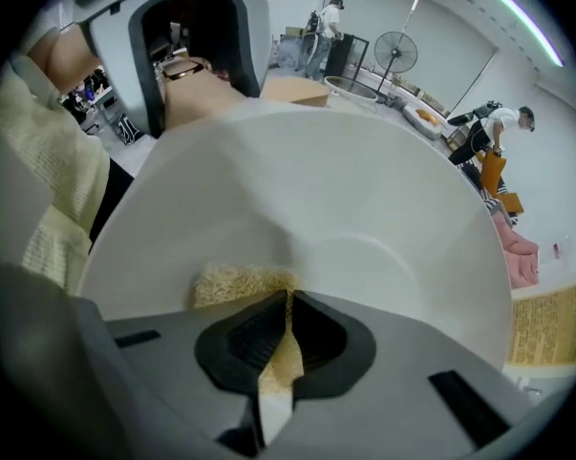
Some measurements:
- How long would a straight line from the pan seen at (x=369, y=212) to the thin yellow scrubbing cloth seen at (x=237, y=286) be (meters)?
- 0.135 m
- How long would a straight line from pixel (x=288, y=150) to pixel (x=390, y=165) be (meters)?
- 0.083 m
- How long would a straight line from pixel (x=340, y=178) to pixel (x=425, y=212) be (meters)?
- 0.094 m
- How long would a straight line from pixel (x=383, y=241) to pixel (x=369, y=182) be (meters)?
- 0.062 m
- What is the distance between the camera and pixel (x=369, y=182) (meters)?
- Maybe 0.107 m.
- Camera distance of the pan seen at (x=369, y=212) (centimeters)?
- The depth is 11.9 cm.
